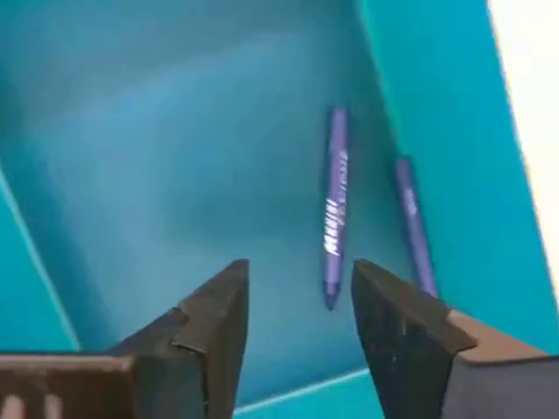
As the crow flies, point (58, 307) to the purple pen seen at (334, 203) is 135 millimetres.
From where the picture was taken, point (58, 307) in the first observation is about 171 millimetres away.
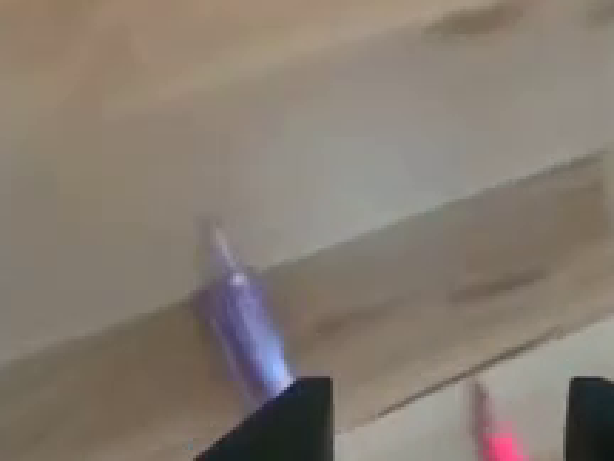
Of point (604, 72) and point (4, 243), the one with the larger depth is point (604, 72).
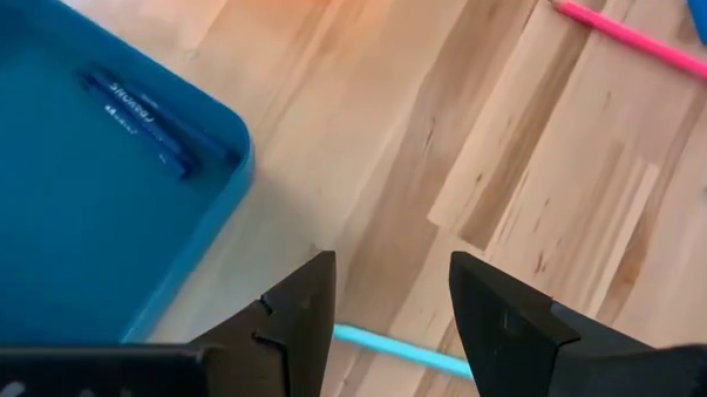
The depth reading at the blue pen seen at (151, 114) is 232 millimetres.
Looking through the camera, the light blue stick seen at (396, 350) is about 233 millimetres away.
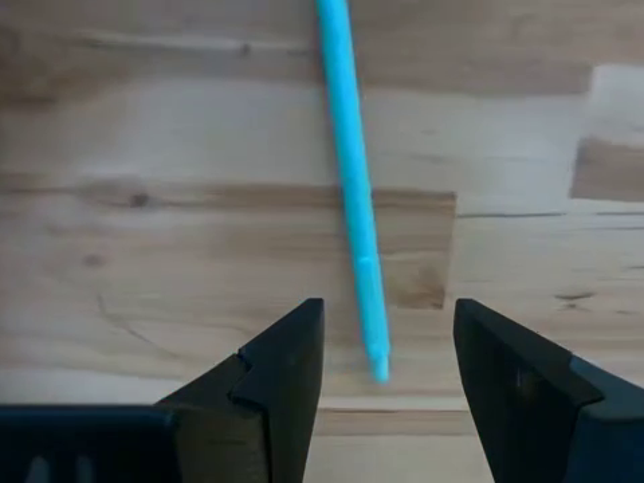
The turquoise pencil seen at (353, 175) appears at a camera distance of 142 millimetres.
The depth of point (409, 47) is 133 millimetres.
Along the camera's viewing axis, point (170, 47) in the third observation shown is 241 millimetres out.
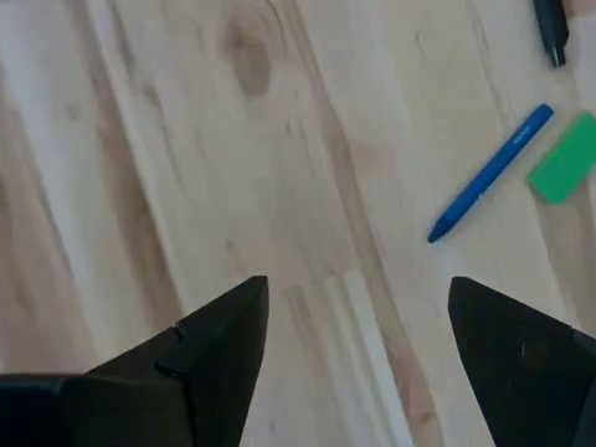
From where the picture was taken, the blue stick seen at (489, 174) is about 191 millimetres away.
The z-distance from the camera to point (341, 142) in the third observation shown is 245 millimetres.
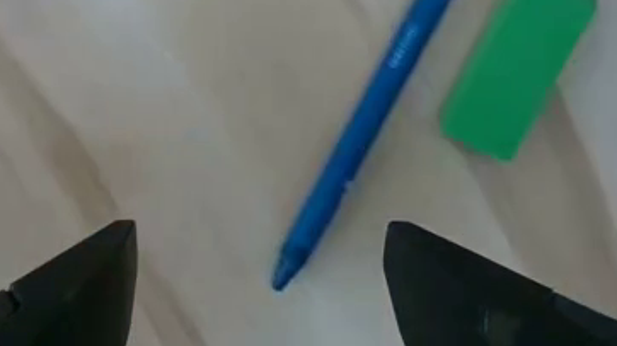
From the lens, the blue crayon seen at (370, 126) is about 145 millimetres away.
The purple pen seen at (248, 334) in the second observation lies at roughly 218 millimetres from the camera.
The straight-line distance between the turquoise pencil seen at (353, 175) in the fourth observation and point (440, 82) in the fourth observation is 40 millimetres.
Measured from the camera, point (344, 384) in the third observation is 231 millimetres away.
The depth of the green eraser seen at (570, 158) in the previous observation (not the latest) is 190 millimetres.
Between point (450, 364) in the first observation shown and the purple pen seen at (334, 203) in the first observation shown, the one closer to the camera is point (450, 364) in the first observation shown.
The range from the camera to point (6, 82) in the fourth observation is 141 millimetres.
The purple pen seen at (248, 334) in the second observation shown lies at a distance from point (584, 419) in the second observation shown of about 129 millimetres.
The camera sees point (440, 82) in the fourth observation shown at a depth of 135 millimetres.
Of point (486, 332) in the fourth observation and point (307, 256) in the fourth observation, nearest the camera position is point (486, 332) in the fourth observation.
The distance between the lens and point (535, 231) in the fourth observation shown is 148 millimetres.
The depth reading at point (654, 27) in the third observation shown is 271 millimetres.
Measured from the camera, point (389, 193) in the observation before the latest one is 196 millimetres away.
